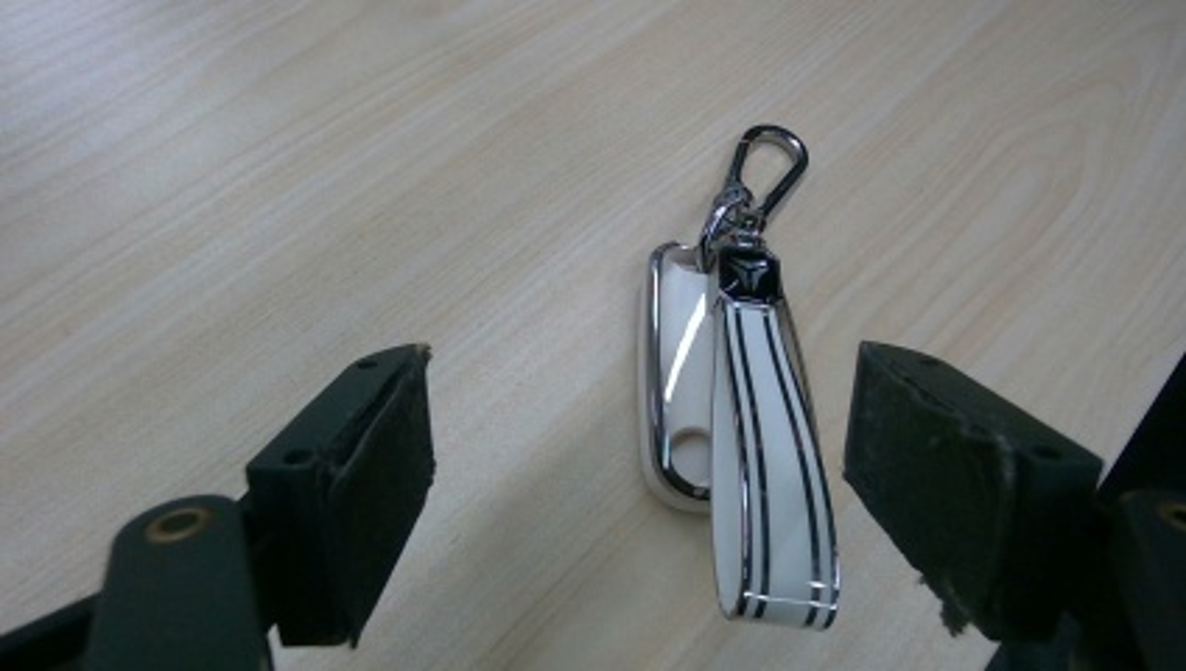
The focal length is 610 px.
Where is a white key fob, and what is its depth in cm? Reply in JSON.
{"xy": [731, 445], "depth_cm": 12.5}
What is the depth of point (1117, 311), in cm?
17.6
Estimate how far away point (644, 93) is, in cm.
19.8
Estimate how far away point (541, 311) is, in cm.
16.3
